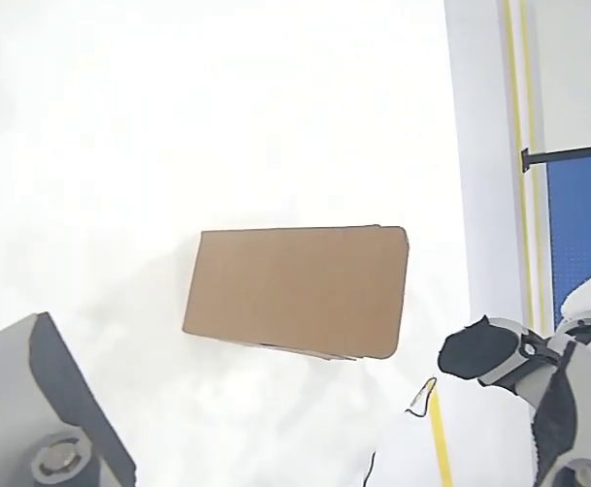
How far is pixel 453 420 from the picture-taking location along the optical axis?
86.15 inches

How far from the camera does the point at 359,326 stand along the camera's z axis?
0.870 ft

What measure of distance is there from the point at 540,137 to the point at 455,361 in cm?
312.0

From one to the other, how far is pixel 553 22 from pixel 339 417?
302.8 cm

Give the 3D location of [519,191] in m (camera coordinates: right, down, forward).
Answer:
(1.488, -0.353, 3.076)

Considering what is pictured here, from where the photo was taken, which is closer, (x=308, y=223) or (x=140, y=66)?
(x=140, y=66)

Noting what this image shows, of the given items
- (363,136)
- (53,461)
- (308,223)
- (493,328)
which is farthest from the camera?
(363,136)

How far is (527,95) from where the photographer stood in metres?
2.967

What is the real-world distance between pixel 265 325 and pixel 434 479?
6.993 feet

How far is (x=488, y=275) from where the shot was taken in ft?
8.721

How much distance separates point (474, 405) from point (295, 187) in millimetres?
2345

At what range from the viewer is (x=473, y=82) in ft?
8.067

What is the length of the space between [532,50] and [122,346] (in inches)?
126.95

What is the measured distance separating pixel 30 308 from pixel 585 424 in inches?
11.31

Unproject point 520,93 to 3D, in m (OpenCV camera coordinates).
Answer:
(1.410, -0.942, 2.981)

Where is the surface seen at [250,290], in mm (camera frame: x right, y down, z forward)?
(-31, 32, 323)

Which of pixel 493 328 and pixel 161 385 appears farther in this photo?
pixel 161 385

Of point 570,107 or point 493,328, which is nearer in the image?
point 493,328

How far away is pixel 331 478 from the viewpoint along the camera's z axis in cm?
51.1

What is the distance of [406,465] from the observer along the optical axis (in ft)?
6.077

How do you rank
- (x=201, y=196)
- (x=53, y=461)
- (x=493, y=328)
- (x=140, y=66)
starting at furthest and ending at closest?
(x=201, y=196)
(x=140, y=66)
(x=493, y=328)
(x=53, y=461)

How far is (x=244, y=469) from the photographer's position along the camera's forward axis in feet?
1.329

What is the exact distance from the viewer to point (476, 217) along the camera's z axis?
2502mm
